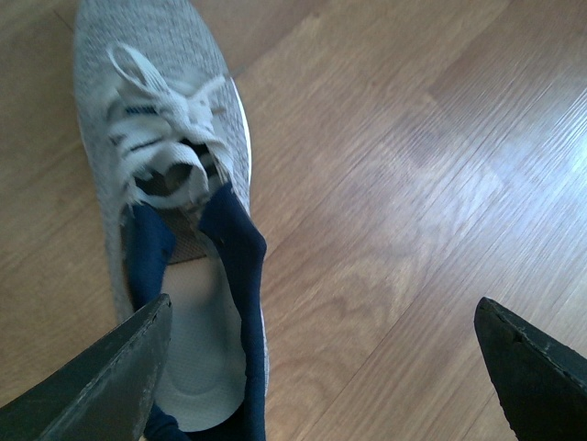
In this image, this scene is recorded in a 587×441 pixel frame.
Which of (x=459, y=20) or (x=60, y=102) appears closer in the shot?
(x=60, y=102)

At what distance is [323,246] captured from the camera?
0.899 ft

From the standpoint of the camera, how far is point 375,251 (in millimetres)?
285

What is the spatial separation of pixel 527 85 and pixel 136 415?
1.327 feet

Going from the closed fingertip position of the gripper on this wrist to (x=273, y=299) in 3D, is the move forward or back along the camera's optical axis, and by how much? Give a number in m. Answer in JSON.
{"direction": "forward", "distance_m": 0.159}

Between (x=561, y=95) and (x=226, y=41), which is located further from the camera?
(x=561, y=95)

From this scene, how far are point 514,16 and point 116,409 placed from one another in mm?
436

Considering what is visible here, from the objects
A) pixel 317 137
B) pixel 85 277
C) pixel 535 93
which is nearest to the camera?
pixel 85 277

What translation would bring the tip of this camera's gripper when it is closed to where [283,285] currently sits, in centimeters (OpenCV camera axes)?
(-1.5, 2.1, 16.2)

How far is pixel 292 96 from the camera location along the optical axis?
10.89 inches

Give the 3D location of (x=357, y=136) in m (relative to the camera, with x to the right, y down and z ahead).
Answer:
(0.050, -0.070, 0.288)

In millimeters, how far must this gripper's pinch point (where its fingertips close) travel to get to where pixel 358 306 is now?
186

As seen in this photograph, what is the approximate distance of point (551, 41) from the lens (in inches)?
14.03

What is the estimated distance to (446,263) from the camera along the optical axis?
0.987 ft

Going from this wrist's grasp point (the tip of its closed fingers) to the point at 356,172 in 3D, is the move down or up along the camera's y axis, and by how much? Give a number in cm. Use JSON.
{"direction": "up", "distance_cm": 6.3}

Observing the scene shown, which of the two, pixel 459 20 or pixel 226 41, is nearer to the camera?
pixel 226 41

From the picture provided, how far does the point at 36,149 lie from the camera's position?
0.744 feet

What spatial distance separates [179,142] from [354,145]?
6.53 inches

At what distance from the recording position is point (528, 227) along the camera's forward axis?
0.326 metres

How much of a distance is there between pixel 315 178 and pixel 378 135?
66mm

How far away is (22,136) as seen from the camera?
0.225 meters

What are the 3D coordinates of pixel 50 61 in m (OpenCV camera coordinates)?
(-0.157, -0.106, 0.234)

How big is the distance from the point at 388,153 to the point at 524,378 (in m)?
0.235

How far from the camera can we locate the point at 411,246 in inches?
11.58

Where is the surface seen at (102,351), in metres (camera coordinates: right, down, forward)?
(-0.039, 0.026, 0.075)

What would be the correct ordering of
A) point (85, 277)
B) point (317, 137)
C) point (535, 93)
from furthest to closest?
point (535, 93)
point (317, 137)
point (85, 277)
